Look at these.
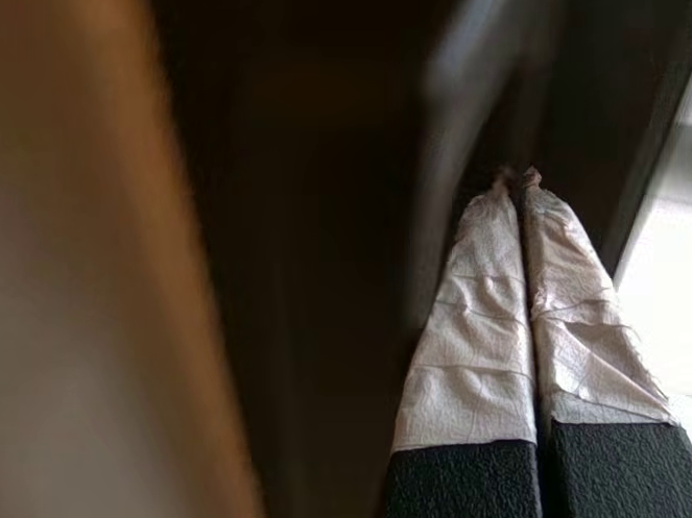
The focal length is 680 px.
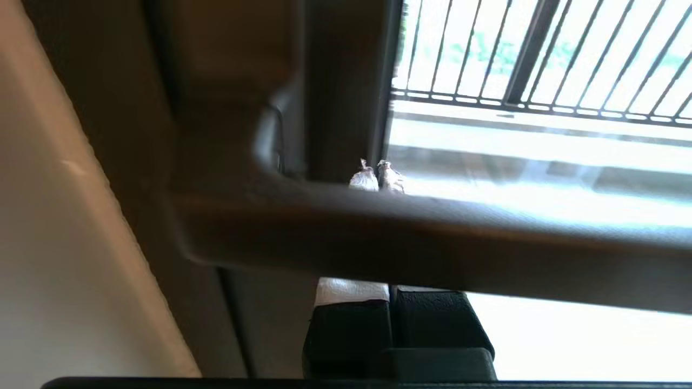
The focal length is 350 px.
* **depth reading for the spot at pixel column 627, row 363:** 117 cm.
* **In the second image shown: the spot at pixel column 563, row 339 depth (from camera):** 122 cm.
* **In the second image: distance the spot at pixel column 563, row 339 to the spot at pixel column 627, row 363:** 20 cm.
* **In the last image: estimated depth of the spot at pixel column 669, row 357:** 120 cm.
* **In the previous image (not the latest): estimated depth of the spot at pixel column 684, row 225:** 155 cm.
